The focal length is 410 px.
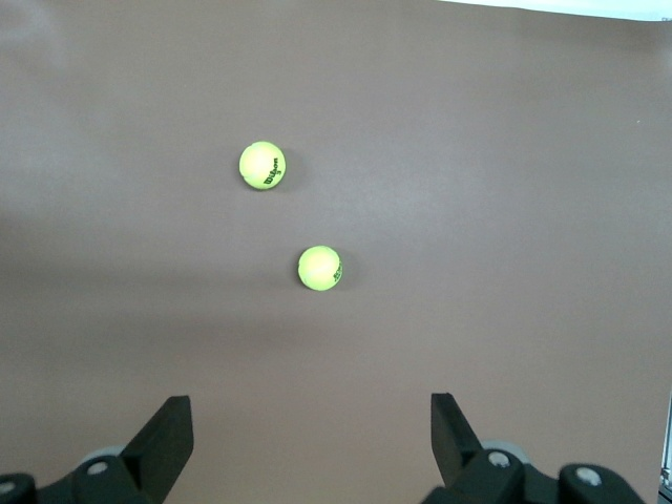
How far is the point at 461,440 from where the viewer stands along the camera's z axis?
0.379 ft

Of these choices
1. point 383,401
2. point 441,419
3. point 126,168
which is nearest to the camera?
point 441,419

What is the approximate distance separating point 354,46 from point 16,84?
521 mm

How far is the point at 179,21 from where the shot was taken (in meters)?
0.619

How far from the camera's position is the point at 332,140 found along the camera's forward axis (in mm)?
645

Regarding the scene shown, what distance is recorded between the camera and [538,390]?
693 mm

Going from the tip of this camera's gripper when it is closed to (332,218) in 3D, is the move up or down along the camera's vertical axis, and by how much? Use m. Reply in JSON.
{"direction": "up", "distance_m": 0.115}

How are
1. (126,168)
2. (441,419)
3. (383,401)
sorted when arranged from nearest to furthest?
(441,419)
(126,168)
(383,401)

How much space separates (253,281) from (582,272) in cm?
54.9

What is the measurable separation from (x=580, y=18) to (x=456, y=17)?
0.204 m

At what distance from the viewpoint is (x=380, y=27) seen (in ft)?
2.086

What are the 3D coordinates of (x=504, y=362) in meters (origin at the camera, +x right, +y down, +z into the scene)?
(0.282, 0.185, 0.686)

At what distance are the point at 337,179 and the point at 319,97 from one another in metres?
0.131

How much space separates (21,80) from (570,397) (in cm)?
102.6

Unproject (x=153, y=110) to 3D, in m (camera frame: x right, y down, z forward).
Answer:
(-0.287, -0.222, 0.627)

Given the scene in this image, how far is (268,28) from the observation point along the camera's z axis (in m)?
0.627

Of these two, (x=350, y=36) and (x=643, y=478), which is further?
(x=643, y=478)

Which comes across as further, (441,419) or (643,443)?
(643,443)

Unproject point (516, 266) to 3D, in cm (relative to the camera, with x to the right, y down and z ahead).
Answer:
(29.6, 2.1, 67.5)

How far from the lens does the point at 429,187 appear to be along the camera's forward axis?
0.658 m

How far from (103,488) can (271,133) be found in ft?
1.961

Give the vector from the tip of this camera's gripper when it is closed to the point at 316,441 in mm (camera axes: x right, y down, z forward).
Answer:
(-26, 255, 514)

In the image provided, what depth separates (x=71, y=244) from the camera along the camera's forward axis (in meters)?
0.634

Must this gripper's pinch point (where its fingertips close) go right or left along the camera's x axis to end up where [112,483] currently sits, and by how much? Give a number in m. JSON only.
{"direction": "left", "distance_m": 0.044}

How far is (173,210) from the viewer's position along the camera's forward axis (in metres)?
0.639

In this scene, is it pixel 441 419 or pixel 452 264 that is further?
pixel 452 264

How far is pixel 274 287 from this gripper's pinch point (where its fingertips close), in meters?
0.501
